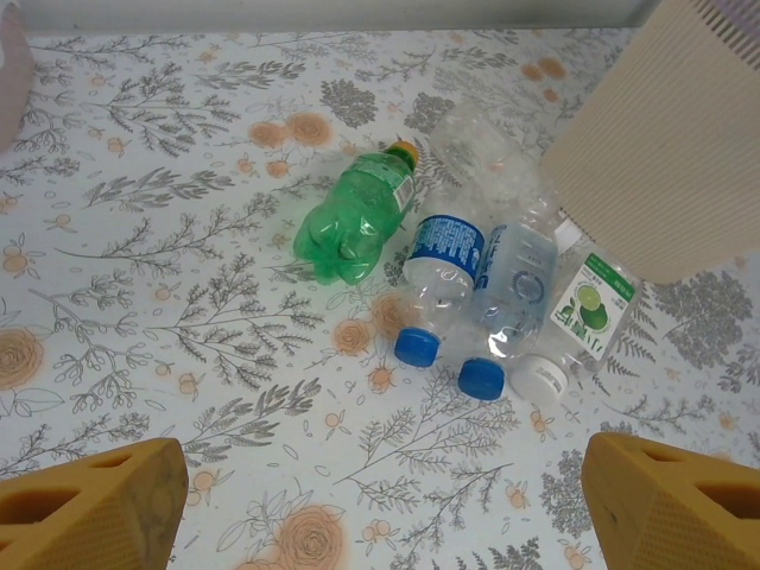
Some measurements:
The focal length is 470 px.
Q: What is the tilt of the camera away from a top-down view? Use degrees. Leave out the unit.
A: 31
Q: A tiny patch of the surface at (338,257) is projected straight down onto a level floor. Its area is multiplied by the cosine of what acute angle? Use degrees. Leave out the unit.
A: 69
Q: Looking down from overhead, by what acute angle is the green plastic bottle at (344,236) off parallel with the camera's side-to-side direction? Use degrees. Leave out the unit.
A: 62
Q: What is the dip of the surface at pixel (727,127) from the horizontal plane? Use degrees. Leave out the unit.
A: 89
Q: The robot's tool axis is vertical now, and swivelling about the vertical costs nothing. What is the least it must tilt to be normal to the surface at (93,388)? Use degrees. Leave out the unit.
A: 0
